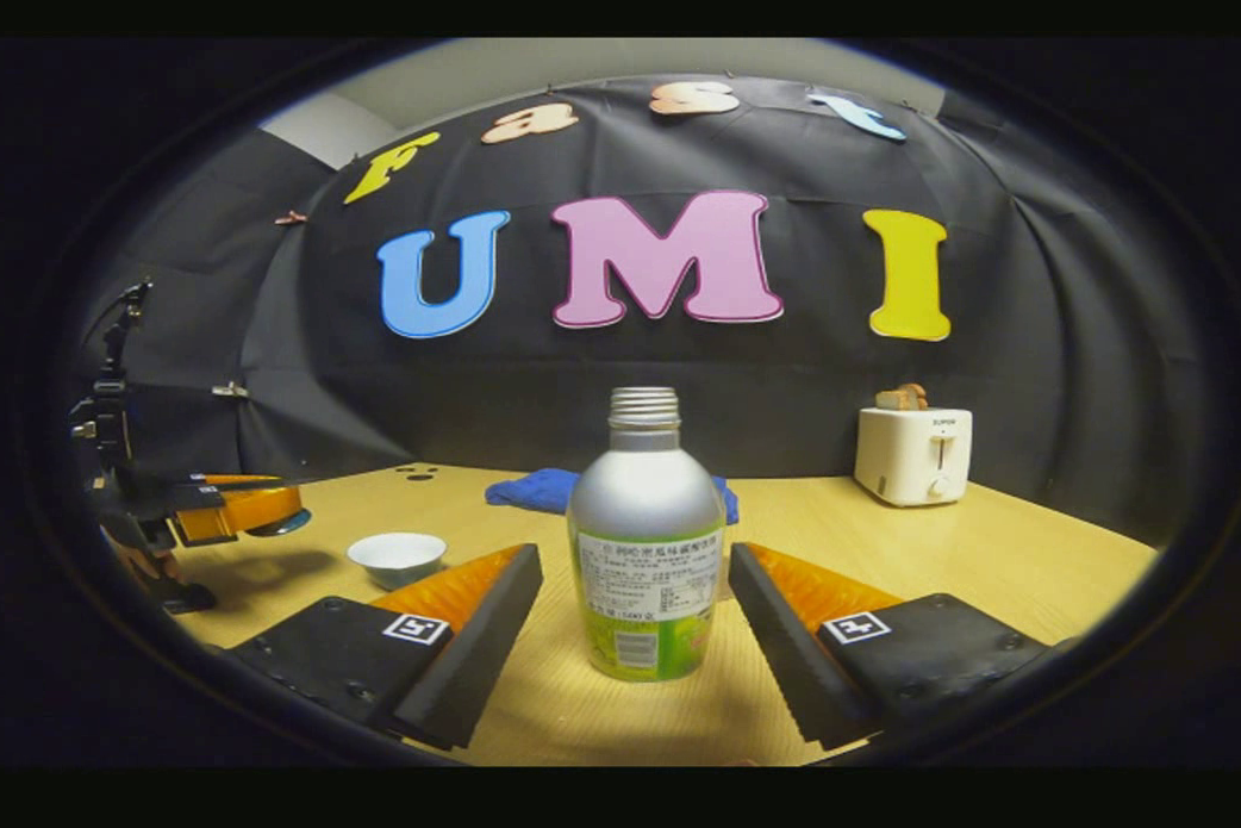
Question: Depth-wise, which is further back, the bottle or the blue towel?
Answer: The blue towel.

